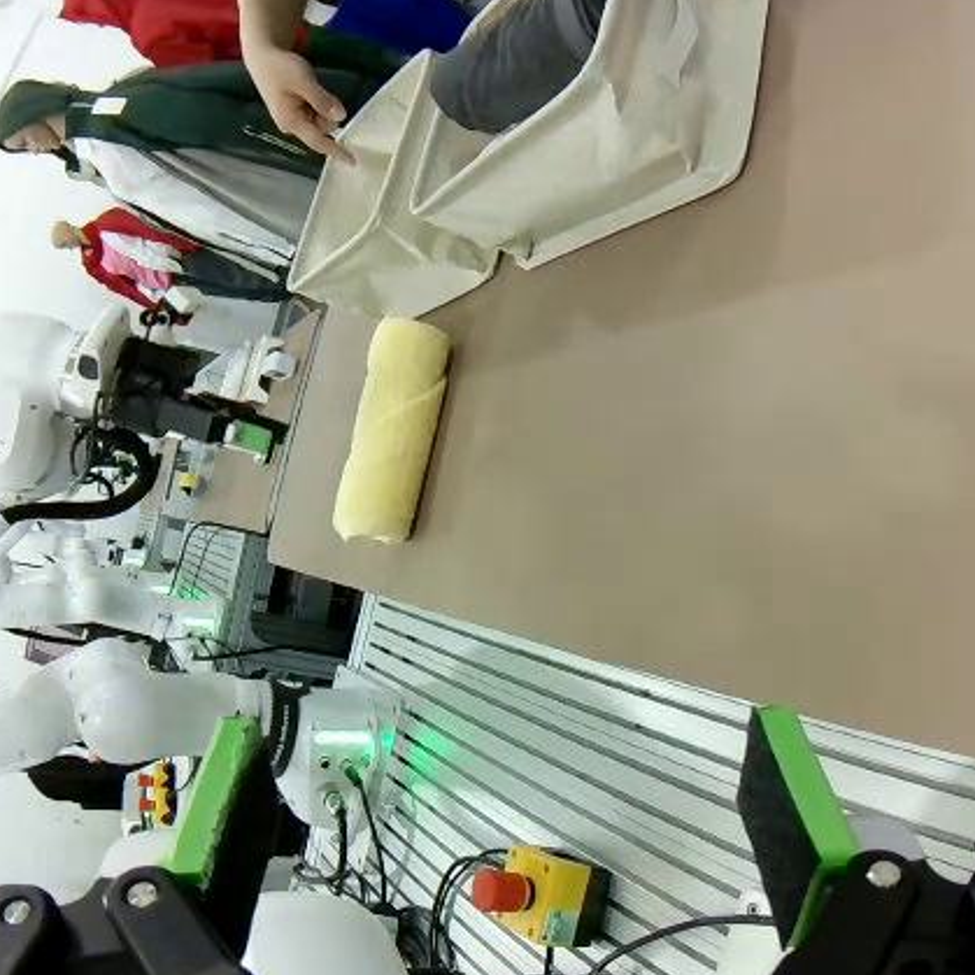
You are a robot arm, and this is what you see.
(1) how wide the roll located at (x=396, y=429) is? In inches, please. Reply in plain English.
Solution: Roughly 3.0 in.
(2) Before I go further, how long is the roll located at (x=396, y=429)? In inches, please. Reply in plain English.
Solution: Estimated 8.4 in.
